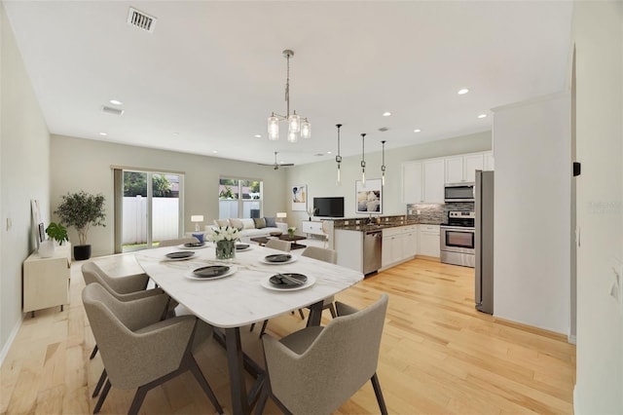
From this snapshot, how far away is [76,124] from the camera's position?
15.6ft

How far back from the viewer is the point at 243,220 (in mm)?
8039

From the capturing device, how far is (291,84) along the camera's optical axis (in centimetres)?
307

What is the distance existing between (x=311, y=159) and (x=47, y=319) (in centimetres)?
705

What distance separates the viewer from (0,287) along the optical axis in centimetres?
201

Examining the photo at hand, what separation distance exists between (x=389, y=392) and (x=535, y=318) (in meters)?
2.02

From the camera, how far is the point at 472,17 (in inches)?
77.0

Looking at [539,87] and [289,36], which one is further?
[539,87]

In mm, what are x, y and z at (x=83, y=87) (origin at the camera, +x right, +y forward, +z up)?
(-3022, 3201, 1591)

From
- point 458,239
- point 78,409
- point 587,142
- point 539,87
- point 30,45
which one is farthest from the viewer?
point 458,239

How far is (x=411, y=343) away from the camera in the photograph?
7.46ft

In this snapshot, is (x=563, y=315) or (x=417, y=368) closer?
(x=417, y=368)

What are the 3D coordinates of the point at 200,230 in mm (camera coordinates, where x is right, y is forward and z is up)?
(-3556, 7715, -730)

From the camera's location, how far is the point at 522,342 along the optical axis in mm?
2299

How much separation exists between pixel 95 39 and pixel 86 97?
71.7 inches

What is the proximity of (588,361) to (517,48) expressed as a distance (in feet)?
8.74

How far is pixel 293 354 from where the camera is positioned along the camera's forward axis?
1.09 meters

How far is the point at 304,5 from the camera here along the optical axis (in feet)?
6.06

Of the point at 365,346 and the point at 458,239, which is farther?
the point at 458,239

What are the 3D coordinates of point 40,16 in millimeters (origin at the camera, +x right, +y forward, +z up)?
(-2247, 2004, 1585)

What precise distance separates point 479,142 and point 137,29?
6.14 metres

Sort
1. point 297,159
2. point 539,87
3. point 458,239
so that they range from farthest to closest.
point 297,159 → point 458,239 → point 539,87

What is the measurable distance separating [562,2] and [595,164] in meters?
1.72
